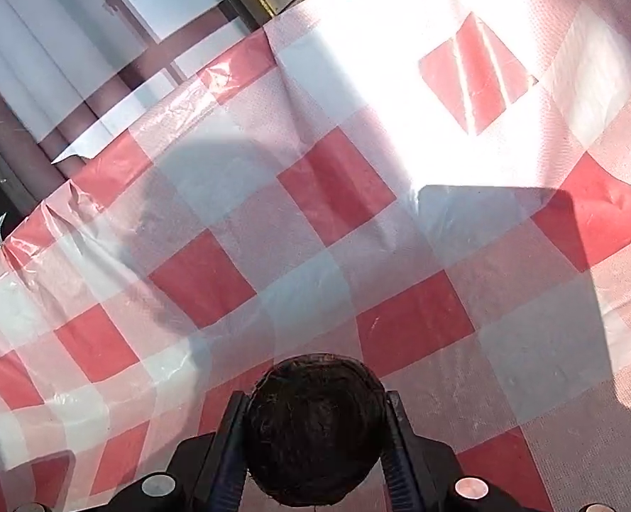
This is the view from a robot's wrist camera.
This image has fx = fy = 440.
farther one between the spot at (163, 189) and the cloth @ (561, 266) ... The spot at (163, 189)
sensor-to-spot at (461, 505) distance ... 0.067 m
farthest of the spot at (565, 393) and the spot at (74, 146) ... The spot at (74, 146)
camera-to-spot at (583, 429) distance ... 0.120 m
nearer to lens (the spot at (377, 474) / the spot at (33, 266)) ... The spot at (377, 474)
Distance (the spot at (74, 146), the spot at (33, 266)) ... 0.338 m
